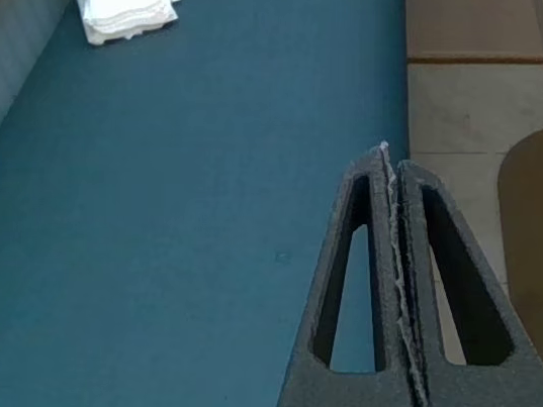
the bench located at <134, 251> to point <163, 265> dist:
4.3 cm
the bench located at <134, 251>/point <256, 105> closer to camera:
the bench located at <134, 251>
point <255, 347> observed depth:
66.7 cm
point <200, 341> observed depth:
68.1 cm
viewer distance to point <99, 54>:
104.4 cm
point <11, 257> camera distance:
79.5 cm
